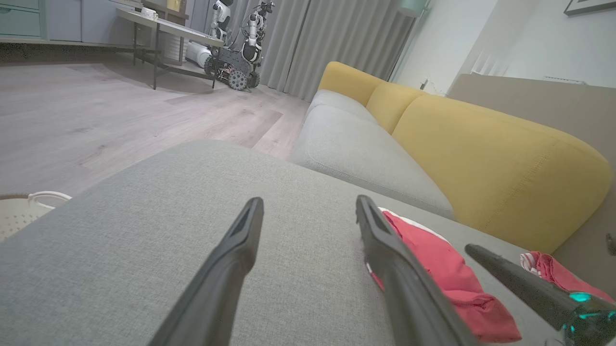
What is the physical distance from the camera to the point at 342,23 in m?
3.166

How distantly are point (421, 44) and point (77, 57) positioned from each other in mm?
3259

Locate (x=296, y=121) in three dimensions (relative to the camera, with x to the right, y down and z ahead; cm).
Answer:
(-11.5, -62.5, 236.5)

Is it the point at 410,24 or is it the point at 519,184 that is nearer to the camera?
the point at 519,184

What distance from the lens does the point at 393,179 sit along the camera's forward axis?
0.755m

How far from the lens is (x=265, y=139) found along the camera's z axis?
1.647m

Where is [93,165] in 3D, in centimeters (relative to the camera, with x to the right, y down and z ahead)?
(-78.9, -7.0, 83.8)

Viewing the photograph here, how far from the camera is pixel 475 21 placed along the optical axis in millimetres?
1681

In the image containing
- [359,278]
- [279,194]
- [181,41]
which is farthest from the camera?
[181,41]

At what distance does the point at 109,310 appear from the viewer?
0.608ft

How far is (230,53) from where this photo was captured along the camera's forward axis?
268.9 centimetres

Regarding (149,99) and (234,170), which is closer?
(234,170)

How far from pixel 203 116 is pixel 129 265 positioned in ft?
5.250

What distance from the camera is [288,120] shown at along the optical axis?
229.0 cm

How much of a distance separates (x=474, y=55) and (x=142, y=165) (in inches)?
83.51

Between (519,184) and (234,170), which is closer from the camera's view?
(234,170)

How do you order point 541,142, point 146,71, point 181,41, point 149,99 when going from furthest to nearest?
point 181,41, point 146,71, point 149,99, point 541,142

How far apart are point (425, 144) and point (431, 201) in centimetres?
54.3

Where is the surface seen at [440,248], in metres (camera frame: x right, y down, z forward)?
(0.170, 0.083, 0.300)

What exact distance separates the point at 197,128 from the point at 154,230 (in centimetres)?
130.7

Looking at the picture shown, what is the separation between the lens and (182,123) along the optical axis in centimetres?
139.2

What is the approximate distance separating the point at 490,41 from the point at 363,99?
4.331ft

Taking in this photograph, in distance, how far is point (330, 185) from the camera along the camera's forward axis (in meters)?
0.503
